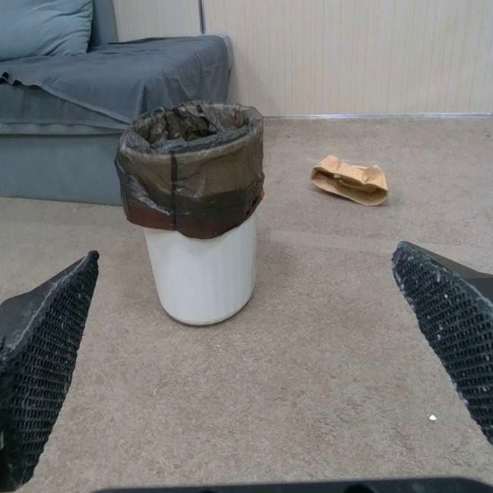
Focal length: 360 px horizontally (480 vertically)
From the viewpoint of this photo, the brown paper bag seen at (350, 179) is 96.4 centimetres away.
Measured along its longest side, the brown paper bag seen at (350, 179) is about 20.6 centimetres.
